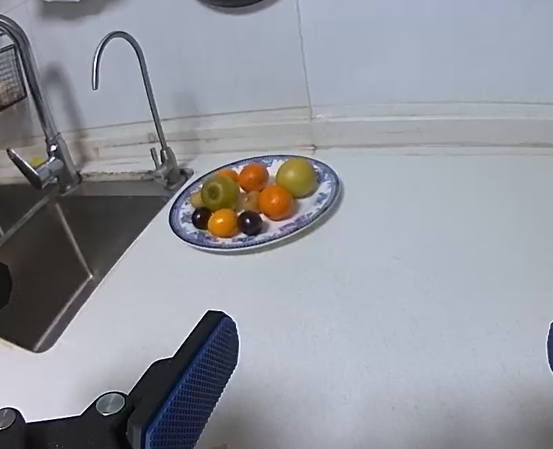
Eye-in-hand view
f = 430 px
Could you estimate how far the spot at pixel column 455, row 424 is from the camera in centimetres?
24.6 cm or so.
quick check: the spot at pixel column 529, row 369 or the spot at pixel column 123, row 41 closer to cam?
Should be the spot at pixel column 529, row 369.
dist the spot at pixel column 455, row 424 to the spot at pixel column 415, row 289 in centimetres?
Roughly 14.1 cm in a straight line.
